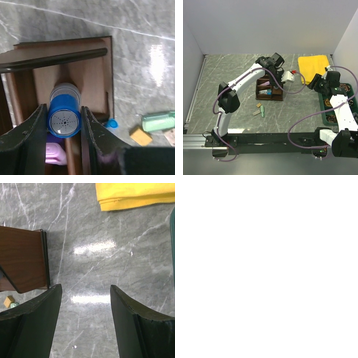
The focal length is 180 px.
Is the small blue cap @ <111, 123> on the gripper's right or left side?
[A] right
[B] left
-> A
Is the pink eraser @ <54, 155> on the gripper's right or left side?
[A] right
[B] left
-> B
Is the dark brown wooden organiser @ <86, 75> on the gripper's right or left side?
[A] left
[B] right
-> B
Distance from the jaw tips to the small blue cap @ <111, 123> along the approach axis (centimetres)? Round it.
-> 2 cm
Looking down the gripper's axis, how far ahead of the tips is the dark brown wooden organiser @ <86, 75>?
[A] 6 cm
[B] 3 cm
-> A
